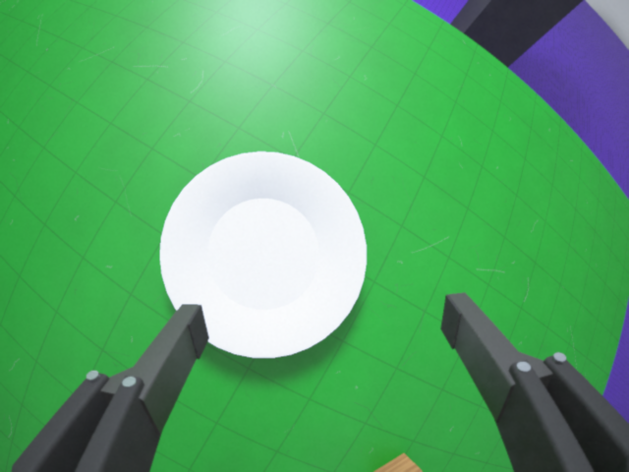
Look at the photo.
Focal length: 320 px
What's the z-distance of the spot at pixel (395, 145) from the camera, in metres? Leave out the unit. 0.275
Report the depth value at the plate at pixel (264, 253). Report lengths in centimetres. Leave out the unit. 23.5
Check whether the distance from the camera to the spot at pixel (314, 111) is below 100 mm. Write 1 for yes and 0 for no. 0
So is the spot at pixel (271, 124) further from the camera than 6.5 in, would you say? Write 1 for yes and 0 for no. 1
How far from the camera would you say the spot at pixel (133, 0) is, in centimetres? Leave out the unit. 25.5
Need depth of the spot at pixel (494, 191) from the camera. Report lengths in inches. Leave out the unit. 11.4
